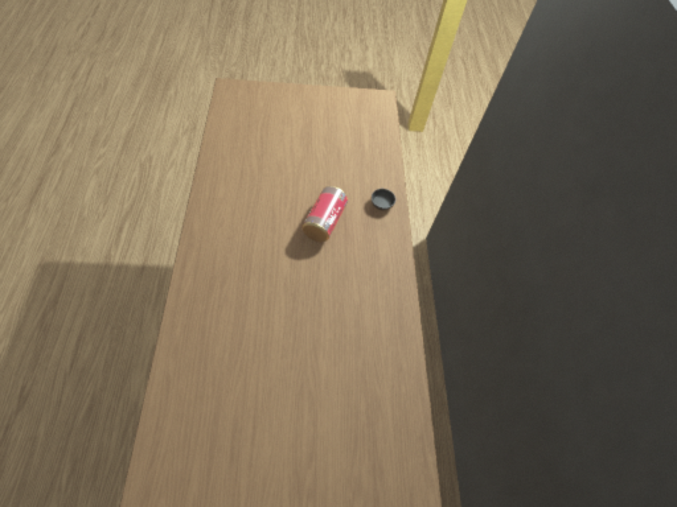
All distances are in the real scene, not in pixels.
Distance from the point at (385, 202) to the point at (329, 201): 0.162 m
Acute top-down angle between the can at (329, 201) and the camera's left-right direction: 68°
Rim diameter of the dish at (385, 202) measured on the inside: 0.057 m
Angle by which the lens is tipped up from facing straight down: 32°
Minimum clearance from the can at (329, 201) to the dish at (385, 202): 0.062 m
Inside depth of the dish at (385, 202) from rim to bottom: 0.018 m
